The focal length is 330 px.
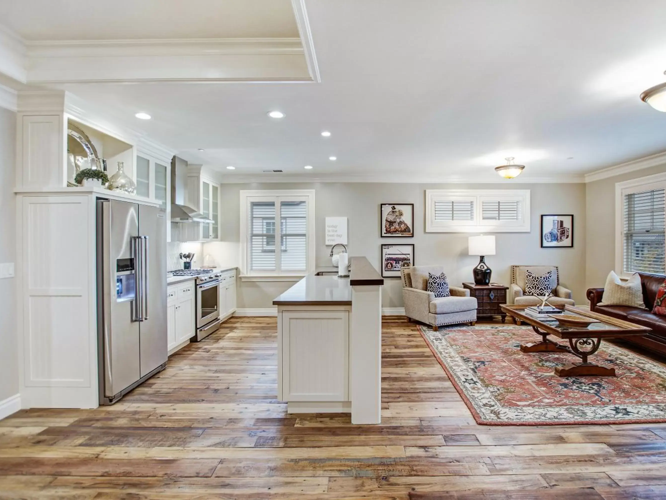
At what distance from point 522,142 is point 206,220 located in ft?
15.1

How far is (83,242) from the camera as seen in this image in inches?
109

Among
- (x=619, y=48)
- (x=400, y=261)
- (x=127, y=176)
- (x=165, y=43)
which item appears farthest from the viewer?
(x=400, y=261)

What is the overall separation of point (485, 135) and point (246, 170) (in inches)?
150

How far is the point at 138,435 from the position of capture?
93.9 inches

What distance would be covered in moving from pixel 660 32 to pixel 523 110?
113 cm

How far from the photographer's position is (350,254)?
6.08 metres

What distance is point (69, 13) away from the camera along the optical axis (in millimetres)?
2139

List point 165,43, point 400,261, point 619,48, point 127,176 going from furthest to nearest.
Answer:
point 400,261 → point 127,176 → point 165,43 → point 619,48

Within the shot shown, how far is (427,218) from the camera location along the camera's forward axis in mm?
6021

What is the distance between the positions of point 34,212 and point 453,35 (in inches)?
133

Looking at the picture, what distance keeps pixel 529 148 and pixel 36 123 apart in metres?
5.15

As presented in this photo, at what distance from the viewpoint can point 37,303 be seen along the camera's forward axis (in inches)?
110

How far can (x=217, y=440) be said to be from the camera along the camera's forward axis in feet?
7.55

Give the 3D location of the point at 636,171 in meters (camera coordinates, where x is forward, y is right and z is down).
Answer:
(4.81, 4.70, -1.22)

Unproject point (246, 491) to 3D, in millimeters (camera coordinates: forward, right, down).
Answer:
(1815, -468, 1320)

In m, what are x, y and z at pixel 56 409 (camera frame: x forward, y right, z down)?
(2.79, -2.25, 1.30)

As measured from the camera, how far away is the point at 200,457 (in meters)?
2.13

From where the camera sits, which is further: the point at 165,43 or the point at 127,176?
the point at 127,176

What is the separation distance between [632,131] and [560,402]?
3066 millimetres

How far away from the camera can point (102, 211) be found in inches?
110

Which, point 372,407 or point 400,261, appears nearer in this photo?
point 372,407
